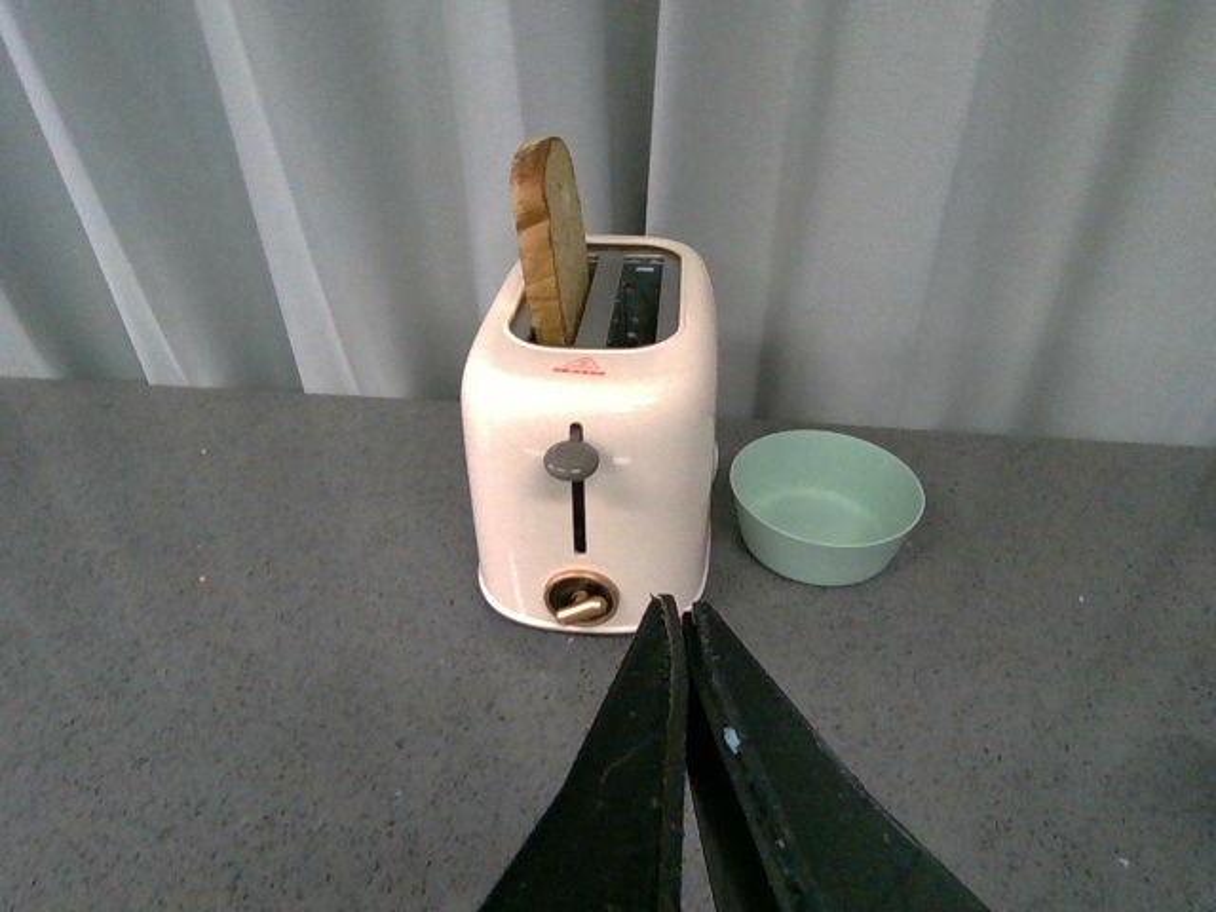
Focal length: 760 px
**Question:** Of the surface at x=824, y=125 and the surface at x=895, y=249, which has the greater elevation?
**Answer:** The surface at x=824, y=125.

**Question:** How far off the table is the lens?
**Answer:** 0.321 metres.

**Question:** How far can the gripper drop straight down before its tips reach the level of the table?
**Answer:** 0.247 metres.

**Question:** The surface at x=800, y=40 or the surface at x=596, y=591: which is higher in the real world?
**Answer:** The surface at x=800, y=40.

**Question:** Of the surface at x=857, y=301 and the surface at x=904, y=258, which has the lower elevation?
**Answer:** The surface at x=857, y=301.

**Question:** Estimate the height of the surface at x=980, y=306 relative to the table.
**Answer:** 0.110 metres.

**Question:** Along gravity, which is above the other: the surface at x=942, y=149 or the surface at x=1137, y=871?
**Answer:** The surface at x=942, y=149.

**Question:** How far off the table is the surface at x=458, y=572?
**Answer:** 0.000 metres.

